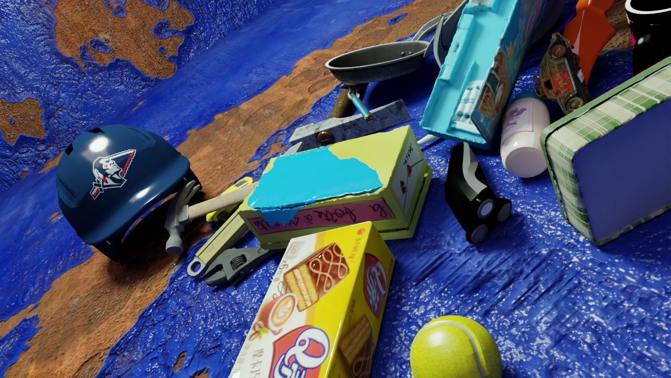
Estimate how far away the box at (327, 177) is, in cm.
60.4
